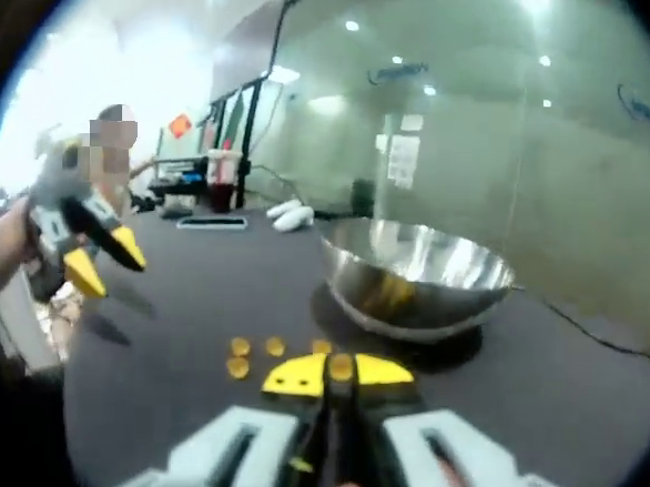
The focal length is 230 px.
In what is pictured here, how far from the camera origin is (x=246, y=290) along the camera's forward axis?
0.26 meters

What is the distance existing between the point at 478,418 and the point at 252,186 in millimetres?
1525

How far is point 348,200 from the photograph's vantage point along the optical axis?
2.704 ft

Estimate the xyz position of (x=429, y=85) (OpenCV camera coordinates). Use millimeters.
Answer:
(291, -458, 508)

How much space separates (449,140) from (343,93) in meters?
0.48

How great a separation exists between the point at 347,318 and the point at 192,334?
15.6cm

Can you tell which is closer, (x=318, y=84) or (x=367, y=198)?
(x=367, y=198)

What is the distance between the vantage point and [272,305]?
0.24 metres

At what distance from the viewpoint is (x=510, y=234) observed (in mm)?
412

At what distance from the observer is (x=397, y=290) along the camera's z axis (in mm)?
137

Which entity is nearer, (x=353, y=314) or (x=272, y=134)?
(x=353, y=314)

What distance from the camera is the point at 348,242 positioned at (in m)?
0.27

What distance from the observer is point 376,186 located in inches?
28.40

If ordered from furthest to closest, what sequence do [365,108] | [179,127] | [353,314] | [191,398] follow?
[179,127], [365,108], [353,314], [191,398]

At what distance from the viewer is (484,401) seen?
12.5cm

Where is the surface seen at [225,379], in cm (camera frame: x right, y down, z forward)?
(-7.3, 9.6, 13.5)

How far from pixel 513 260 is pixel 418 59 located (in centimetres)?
63.8

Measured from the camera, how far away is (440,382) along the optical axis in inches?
6.00

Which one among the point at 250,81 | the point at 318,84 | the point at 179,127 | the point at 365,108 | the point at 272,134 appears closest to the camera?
the point at 250,81

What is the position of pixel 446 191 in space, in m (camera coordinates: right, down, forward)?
(0.314, -0.138, 0.538)

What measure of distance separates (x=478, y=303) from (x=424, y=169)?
541 millimetres

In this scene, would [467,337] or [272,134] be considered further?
[272,134]

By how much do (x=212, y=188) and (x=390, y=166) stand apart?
538mm
